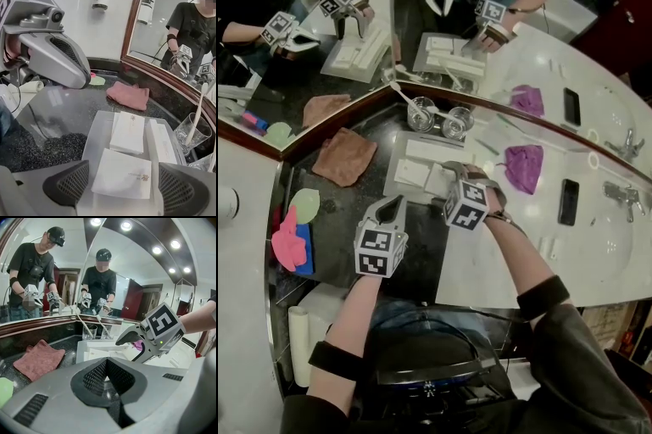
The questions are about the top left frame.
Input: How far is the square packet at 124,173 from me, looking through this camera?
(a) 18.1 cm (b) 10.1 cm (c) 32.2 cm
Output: (b) 10.1 cm
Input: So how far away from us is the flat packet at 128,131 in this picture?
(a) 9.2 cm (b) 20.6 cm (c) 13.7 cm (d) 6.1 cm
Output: (c) 13.7 cm
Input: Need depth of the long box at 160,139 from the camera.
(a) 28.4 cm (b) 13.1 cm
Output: (b) 13.1 cm
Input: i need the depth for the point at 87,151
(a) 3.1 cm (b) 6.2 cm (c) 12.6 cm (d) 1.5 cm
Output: (c) 12.6 cm
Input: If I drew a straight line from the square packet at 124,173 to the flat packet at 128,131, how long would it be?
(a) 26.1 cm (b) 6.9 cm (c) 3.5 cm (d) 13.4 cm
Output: (b) 6.9 cm
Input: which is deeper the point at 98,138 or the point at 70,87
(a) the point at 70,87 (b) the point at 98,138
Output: (b) the point at 98,138
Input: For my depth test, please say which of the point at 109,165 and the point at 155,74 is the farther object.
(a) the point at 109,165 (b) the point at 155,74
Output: (b) the point at 155,74
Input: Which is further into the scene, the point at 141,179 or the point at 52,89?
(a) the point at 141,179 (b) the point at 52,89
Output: (b) the point at 52,89
